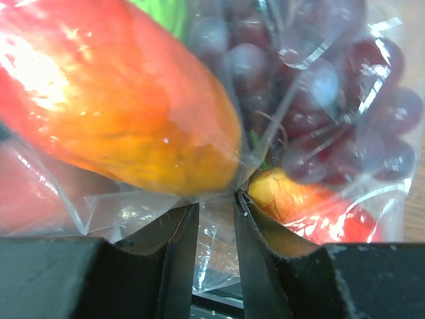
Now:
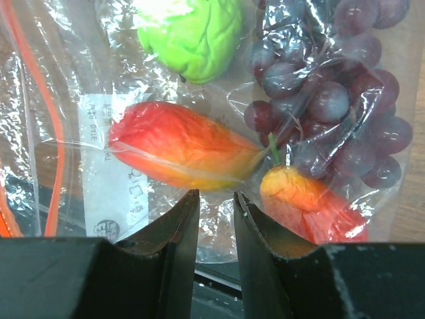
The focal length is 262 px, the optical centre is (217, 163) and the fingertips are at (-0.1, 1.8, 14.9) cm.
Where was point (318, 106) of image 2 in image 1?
[298, 91]
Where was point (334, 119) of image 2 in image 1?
[321, 105]
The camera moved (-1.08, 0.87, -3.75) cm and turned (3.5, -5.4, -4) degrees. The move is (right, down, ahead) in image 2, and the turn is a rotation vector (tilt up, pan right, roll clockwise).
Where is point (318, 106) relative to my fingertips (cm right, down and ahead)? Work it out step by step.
Match in image 1: (298, 91)
Lens distortion: small
With the camera's turn undone = (298, 91) rotated by (-3.5, 5.4, 4) degrees = (329, 113)
Shift in x = 329 - 318 = 11 px
Pixels from centre = 329 - 217 = 112 px
Depth = (focal length × move right - pixels from centre × move ahead) / shift = (262 × (-1.08) - 112 × (-3.75)) / 11 = (-282.96 - (-420)) / 11 = 137.04 / 11 = 12.5 cm
Right of the camera = (x - centre x) × depth / focal length = (318 - 217) × 12.5 / 262 = 4.8 cm
Down from the camera = (y - centre y) × depth / focal length = (106 - 163) × 12.5 / 262 = -2.7 cm
Offset = (right, down, depth) - fingertips = (4.8, -2.7, 12.5) - (-0.1, 1.8, 14.9) = (4.9, -4.5, -2.4) cm
Would closing now pinch that exact spot? no
